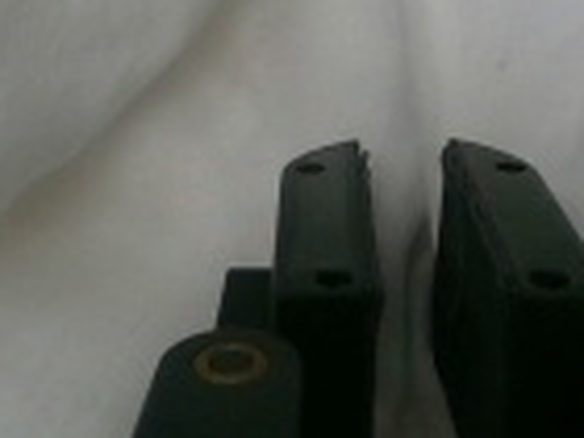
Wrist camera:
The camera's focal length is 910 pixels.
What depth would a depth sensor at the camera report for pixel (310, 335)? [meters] 0.077
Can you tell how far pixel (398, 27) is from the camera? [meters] 0.111
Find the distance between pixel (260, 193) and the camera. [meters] 0.106
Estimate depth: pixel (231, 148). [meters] 0.110
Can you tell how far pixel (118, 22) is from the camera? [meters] 0.116
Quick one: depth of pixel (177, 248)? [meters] 0.106
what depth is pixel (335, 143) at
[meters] 0.107
